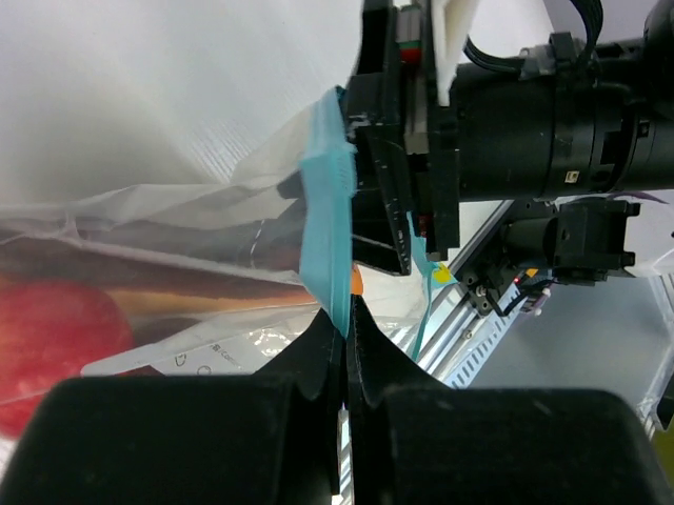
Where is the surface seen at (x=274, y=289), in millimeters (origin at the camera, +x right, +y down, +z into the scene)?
(-55, 30, 332)

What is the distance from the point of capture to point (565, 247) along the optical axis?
41.8 cm

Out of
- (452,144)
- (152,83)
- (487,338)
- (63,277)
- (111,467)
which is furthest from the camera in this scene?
(487,338)

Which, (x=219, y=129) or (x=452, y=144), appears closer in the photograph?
(x=452, y=144)

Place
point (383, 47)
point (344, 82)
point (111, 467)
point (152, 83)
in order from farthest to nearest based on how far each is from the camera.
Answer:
point (344, 82), point (152, 83), point (383, 47), point (111, 467)

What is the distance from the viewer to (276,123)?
0.352 m

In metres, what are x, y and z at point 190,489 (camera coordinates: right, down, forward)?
(-0.011, 0.017, 0.029)

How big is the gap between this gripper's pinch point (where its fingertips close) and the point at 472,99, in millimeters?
89

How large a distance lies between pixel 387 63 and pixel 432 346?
0.379 meters

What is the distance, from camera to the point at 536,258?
468mm

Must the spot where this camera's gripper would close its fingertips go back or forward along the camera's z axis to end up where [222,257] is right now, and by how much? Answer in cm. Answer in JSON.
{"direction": "forward", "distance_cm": 16.8}

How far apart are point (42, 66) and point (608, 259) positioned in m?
0.481

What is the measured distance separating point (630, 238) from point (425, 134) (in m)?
0.356

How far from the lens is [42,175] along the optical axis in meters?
0.267

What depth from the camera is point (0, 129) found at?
0.255 m

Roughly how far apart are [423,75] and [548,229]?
0.378 metres

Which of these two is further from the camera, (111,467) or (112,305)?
(112,305)

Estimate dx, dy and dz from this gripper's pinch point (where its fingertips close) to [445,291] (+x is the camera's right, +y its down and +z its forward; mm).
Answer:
(117, 25, 319)

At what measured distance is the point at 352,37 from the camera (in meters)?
0.388

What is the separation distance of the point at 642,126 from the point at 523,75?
4.3 centimetres

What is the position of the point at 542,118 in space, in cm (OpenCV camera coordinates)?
(7.1, -4.8, 14.5)

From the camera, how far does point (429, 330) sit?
458 millimetres

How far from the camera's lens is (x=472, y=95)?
5.92 inches

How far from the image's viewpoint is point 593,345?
2.108ft

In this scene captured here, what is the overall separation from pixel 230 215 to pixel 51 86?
0.143 metres

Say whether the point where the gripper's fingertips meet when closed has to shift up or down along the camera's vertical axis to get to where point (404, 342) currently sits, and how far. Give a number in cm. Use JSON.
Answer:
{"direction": "down", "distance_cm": 7.6}
